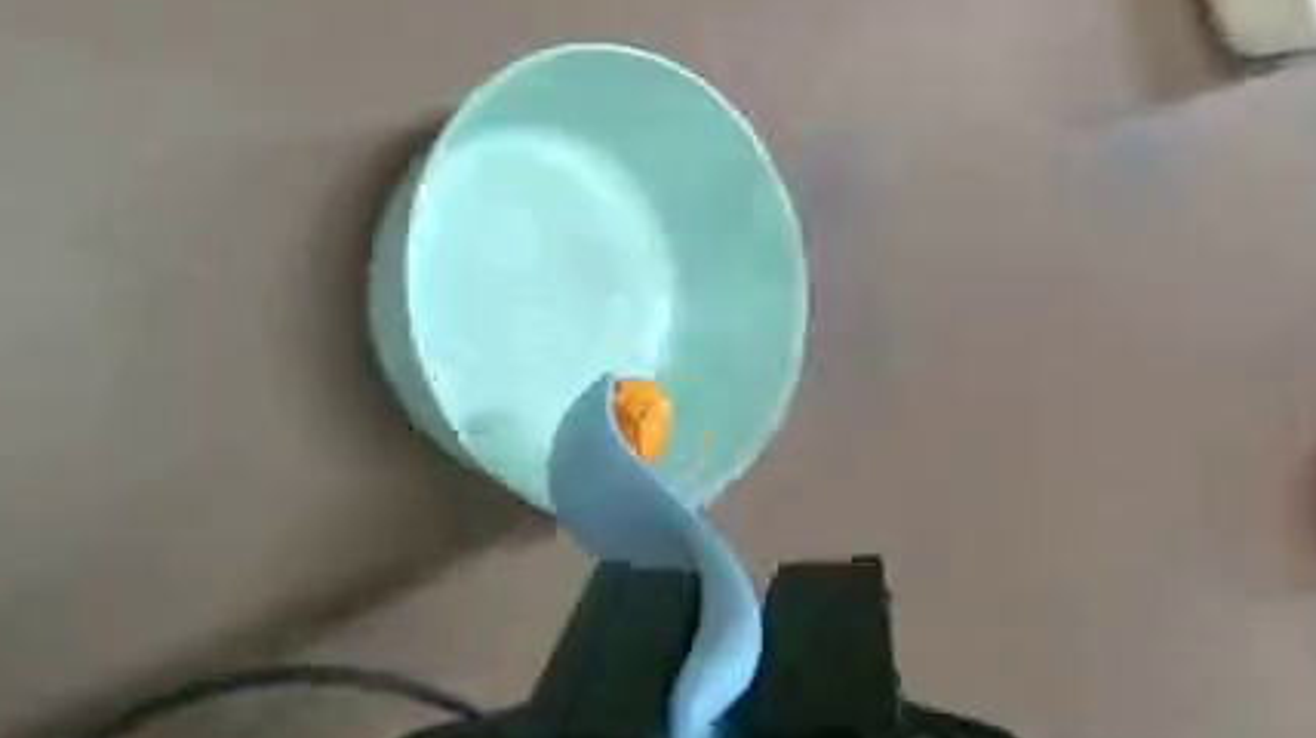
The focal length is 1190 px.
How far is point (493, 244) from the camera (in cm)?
31.7
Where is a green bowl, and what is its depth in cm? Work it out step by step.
Position in the image: (594, 226)
Endpoints: (492, 472), (715, 89)
Apparent size = √((715 − 492)² + (472 − 89)²) = 443 px
Physical size ≈ 11.7 cm
Distance from the camera = focal length × physical size ÷ apparent size = 1190 × 11.7 ÷ 443 = 31.4 cm
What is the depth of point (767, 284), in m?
0.342
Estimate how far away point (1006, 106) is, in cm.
50.1
